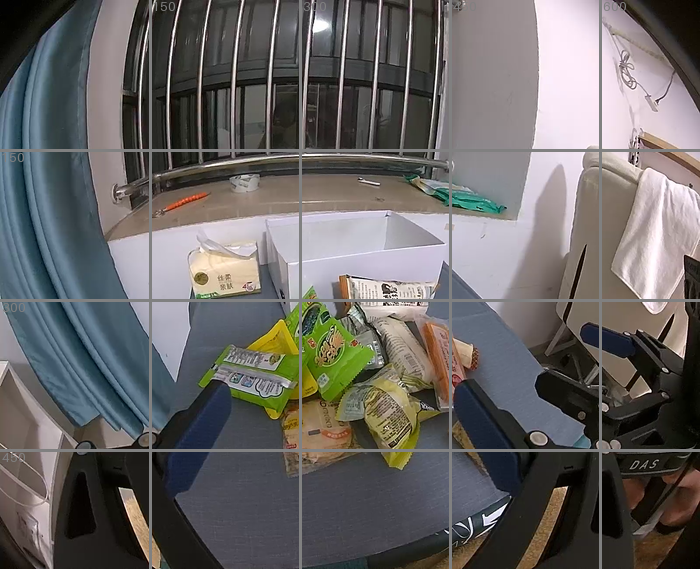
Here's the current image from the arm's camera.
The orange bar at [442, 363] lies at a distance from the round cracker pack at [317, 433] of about 176 mm.
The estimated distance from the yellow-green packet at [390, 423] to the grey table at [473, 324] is 299 mm.
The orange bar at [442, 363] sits 322 mm from the camera.
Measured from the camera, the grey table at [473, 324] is 460 mm away.
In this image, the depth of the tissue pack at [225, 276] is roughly 460 mm.
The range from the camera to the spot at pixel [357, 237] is 598 mm.
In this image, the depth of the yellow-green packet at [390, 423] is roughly 245 mm.
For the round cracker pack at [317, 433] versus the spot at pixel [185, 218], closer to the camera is the round cracker pack at [317, 433].
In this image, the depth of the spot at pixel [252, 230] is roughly 546 mm.
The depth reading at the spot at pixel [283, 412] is 294 mm.
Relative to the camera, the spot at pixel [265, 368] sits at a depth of 300 mm.
